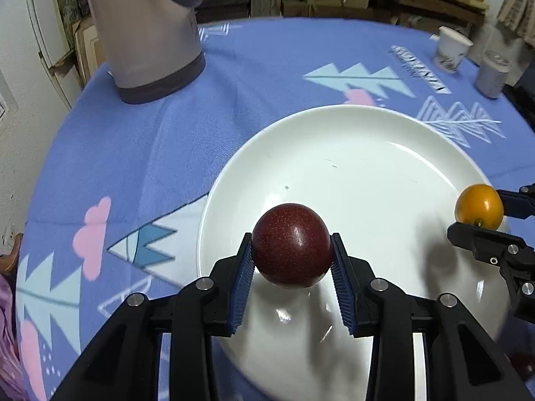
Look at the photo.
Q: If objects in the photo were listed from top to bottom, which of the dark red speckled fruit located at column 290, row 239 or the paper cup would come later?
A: The dark red speckled fruit.
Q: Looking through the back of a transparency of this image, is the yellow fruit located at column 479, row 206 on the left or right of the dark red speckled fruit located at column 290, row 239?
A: Left.
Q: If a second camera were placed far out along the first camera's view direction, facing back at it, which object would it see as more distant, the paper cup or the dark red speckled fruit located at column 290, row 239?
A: The dark red speckled fruit.
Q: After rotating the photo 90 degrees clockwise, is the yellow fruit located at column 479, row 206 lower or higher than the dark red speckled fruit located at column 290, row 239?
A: Lower.
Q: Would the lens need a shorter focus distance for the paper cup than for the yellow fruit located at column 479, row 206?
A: No.
